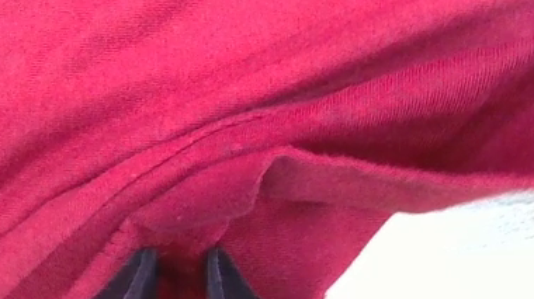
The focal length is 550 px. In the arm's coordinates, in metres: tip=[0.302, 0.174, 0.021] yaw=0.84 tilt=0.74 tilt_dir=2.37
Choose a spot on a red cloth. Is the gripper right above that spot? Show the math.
Red cloth: at (34, 65)
Going straight down, the gripper lands at: (179, 263)
Offset right in the image ~ -0.037 m
Offset up in the image ~ 0.054 m
Image right, in the arm's axes = (cos(yaw), sin(yaw)) = (cos(0.84), sin(0.84)) = (0.667, 0.745)
Image up, in the arm's axes = (-sin(yaw), cos(yaw)) = (-0.745, 0.667)
Move = offset right * image right + offset up * image up = -0.037 * (0.667, 0.745) + 0.054 * (-0.745, 0.667) = (-0.065, 0.008) m
Target = tip + move = (0.302, 0.174) + (-0.065, 0.008) = (0.237, 0.182) m
Distance to move = sqrt((-0.065)**2 + 0.008**2) = 0.065 m
Lined up (within 0.02 m)? 0.065 >= 0.02, so no
